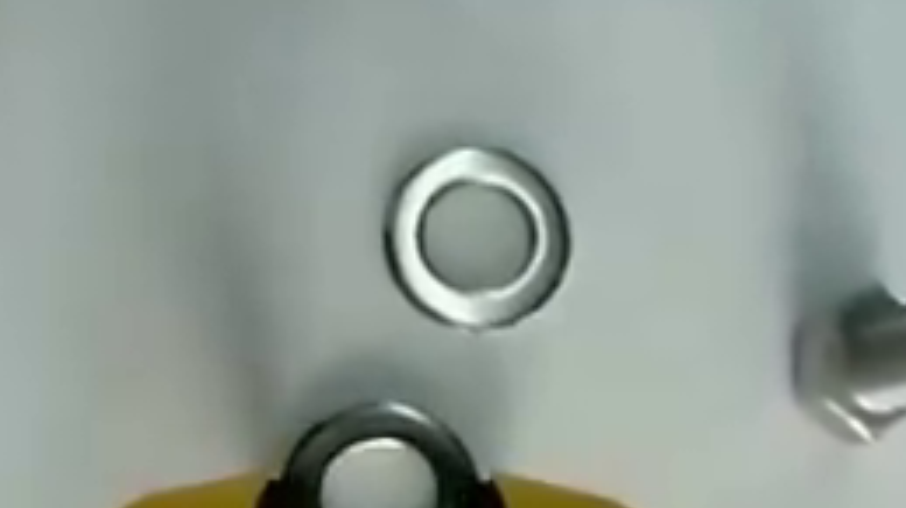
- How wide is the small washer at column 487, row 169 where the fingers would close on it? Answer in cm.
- 3.5 centimetres
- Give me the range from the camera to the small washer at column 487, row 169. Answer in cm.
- 14.6 centimetres
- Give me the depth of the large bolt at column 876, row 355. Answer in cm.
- 10.9 centimetres
